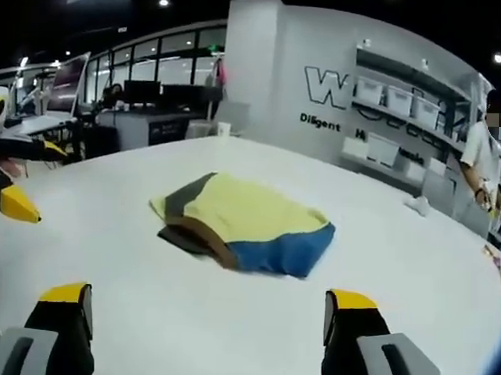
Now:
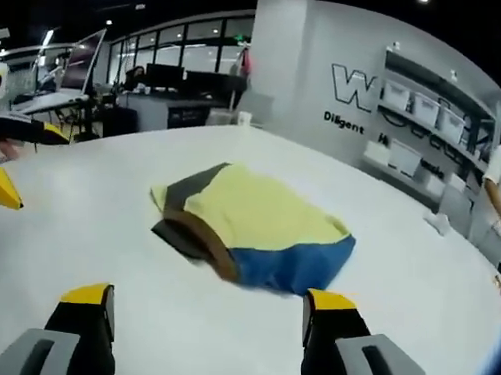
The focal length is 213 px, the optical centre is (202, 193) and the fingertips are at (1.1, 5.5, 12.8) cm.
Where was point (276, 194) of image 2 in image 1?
[261, 195]
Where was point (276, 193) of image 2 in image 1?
[261, 194]
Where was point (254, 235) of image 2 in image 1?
[246, 230]
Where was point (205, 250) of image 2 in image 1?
[207, 247]
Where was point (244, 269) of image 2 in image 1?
[241, 258]
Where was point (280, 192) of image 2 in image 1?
[264, 193]
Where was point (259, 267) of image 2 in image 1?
[253, 255]
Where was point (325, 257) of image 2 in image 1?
[309, 243]
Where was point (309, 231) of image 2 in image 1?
[293, 223]
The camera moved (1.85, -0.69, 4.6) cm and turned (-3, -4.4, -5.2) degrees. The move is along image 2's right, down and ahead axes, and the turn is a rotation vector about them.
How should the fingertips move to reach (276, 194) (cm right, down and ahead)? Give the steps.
Match in image 1: (261, 195)
Lens distortion: small
Without the rotation = (261, 195) rotated by (3, 4.4, 5.2) degrees = (279, 190)
Parallax in y = 190 - 194 = -4 px, too small to triangulate
Depth by eye: about 32.4 cm
Right of the camera: about 11.8 cm
Down from the camera: about 0.2 cm
Offset = (right, down, depth) - fingertips = (11.8, 0.2, 32.4) - (1.1, 5.5, 12.8) = (10.7, -5.3, 19.6) cm
Would the fingertips close on that exact spot? no
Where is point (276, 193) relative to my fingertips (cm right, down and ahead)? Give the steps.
Match in image 1: (261, 194)
Lens distortion: small
Without the rotation = (261, 194) rotated by (3, 4.4, 5.2) degrees = (279, 189)
Parallax in y = 189 - 193 = -4 px, too small to triangulate
Depth by eye: about 32.6 cm
Right of the camera: about 11.9 cm
Down from the camera: about 0.1 cm
Offset = (right, down, depth) - fingertips = (11.9, 0.1, 32.6) - (1.1, 5.5, 12.8) = (10.8, -5.4, 19.8) cm
Would the fingertips close on that exact spot? no
